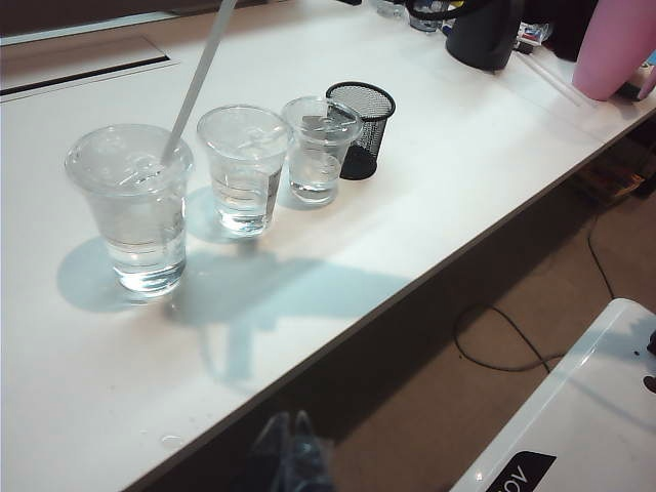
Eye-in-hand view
the depth at the spot at (346, 425), in inches? A rough figure will do. Don't use digits.
Answer:
Forty-seven inches
From this vantage point, how far off is the spot at (401, 235), in inches? A rough figure will do. Don't use digits.
Answer:
Twenty-three inches
I need the actual distance from the spot at (401, 235) to the spot at (346, 425), not the on-screen one. In inches, please. A rough figure will do. Don't use digits.
Answer:
Thirty inches
Could you work out the distance between the spot at (576, 324) and the spot at (44, 124), in inches? A rough figure will do. Don't use digits.
Answer:
Sixty-two inches
From this vantage point, how far off is the spot at (86, 171), in inches? A rough figure will do. Don't use digits.
Answer:
Fourteen inches
Is the spot at (44, 124) nearer to the point the photo was taken from than the spot at (576, 324)? Answer yes or no.
Answer:
Yes
